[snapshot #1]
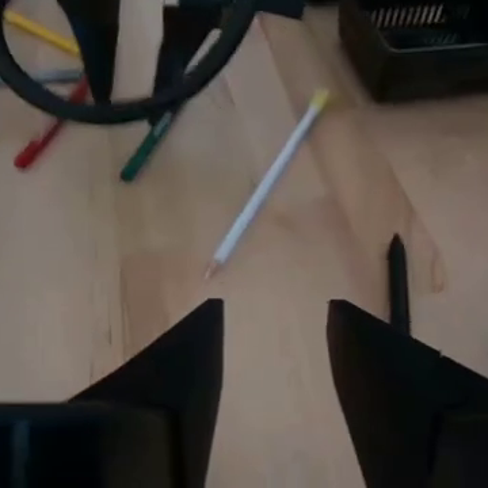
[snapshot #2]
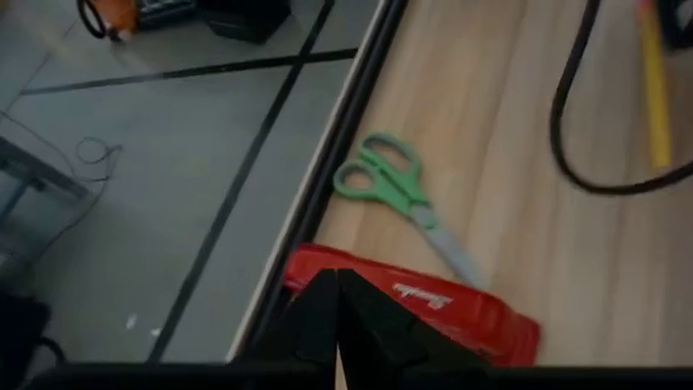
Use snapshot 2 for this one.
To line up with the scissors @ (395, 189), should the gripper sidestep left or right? right
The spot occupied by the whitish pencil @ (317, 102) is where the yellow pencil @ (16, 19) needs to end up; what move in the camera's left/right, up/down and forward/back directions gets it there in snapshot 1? right: 0.243 m, down: 0.081 m, back: 0.036 m
